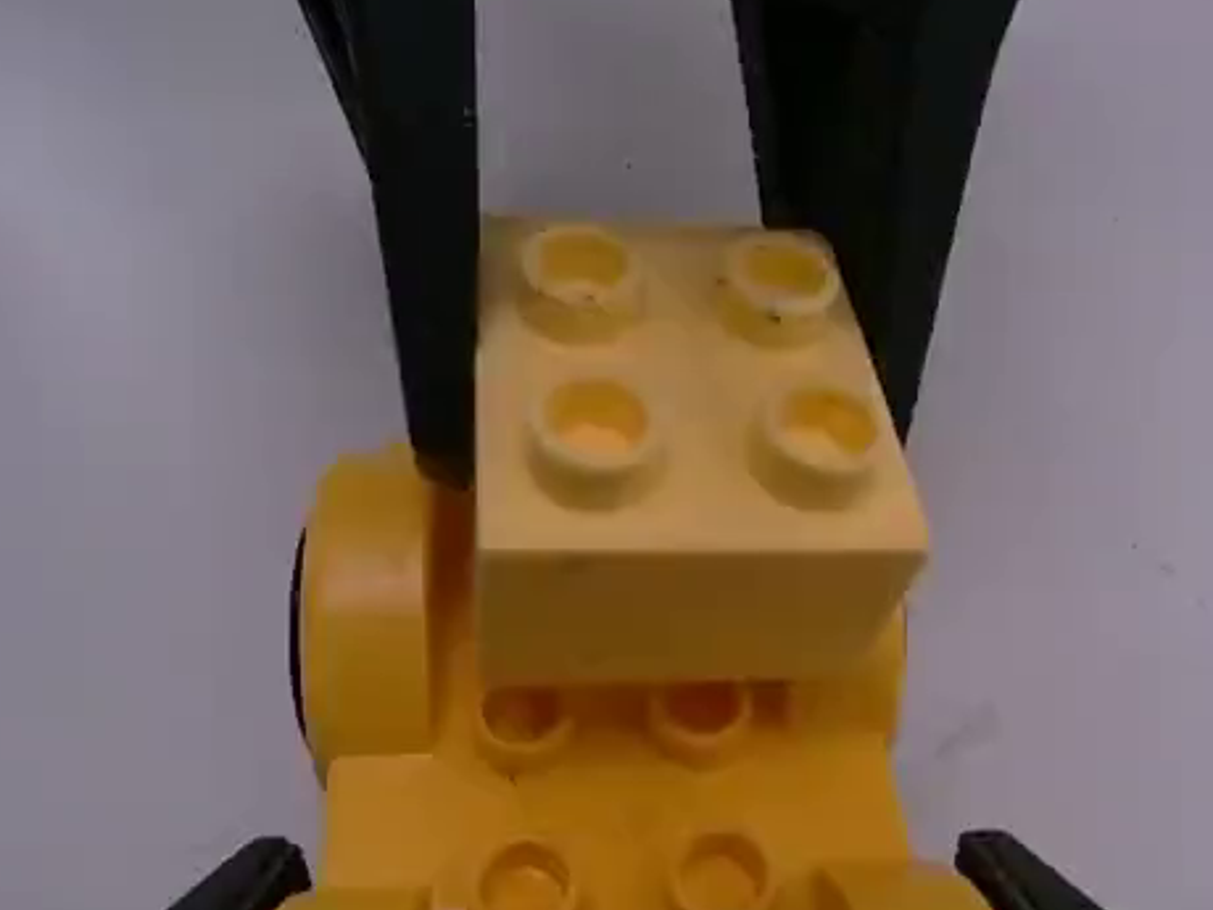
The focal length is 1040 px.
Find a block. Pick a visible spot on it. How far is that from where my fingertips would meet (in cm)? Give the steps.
Where the fingertips would meet: at (643, 898), depth ≈ 9.5 cm
Block: at (700, 507), depth ≈ 7.4 cm
Forward = object depth - fingertip depth = 7.4 - 9.5 = -2.1 cm
Right of the fingertips ≈ 0.4 cm
Down from the fingertips ≈ -3.6 cm
Total distance = sqrt(forward^2 + right^2 + down^2) = sqrt((-2.1)^2 + 0.4^2 + (-3.6)^2) = 4.2 cm
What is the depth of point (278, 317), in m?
0.17
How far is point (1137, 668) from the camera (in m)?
0.13
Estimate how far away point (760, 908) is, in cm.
8.3
